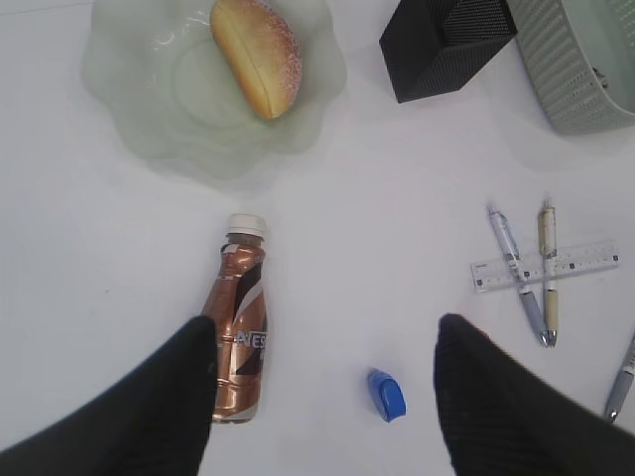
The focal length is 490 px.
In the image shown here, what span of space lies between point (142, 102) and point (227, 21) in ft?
0.342

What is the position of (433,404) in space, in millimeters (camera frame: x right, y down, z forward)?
(105, 167, 450)

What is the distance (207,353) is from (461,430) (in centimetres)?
5.7

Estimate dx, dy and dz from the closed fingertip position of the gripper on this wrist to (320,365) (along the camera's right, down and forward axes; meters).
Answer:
(0.000, 0.097, 0.319)

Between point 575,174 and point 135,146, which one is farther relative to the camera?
point 575,174

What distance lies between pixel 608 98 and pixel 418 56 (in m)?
0.170

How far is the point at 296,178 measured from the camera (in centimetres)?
46.7

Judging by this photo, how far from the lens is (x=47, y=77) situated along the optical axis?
44.7 centimetres

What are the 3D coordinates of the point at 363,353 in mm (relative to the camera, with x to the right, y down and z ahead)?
(42, 120, 447)

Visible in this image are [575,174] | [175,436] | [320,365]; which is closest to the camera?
[175,436]

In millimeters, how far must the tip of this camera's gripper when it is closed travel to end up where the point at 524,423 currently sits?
55

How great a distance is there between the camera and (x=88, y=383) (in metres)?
0.407

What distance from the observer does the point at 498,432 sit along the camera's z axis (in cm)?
8.3

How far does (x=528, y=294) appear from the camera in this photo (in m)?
0.475

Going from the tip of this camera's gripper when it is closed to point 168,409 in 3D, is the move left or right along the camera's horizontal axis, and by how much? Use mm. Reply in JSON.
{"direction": "left", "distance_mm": 29}

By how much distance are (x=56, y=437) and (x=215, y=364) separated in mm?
50

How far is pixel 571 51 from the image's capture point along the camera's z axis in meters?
0.447

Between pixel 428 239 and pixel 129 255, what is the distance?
0.909 ft

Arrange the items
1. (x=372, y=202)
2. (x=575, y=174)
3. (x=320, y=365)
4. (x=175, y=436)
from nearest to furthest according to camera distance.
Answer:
(x=175, y=436), (x=320, y=365), (x=372, y=202), (x=575, y=174)

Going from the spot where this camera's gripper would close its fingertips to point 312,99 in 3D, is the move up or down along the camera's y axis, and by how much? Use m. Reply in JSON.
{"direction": "up", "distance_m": 0.142}

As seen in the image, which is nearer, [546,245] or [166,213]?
[166,213]

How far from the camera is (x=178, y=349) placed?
3.88 inches

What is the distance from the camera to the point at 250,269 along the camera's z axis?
1.315ft

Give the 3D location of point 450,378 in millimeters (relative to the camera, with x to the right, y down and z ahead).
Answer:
(29, 34, 107)

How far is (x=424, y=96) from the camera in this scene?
0.499 metres

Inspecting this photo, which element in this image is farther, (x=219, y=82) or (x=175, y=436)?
(x=219, y=82)

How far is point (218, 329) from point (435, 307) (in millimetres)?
207
